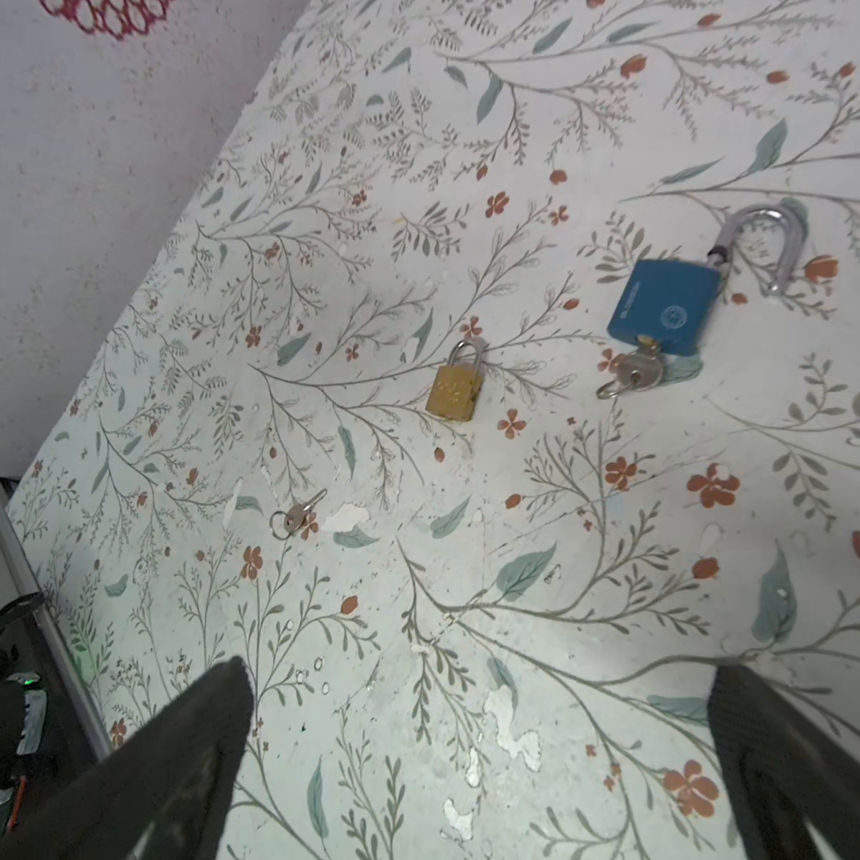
- Which horizontal side of the robot's hand does the small silver key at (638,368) occupy in the photo?
- Right.
- The small silver key stays where it is. Does the small brass padlock need to be moved left or right to reach it?
- Right.
